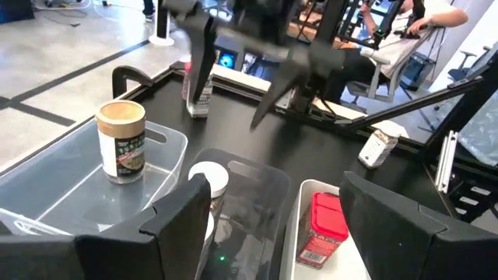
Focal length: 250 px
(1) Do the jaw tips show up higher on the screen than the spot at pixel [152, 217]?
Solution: Yep.
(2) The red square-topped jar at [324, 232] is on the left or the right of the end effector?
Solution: right
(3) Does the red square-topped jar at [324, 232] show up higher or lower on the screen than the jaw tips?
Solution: Lower.
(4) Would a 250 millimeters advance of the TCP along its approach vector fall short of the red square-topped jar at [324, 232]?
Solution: Nope.
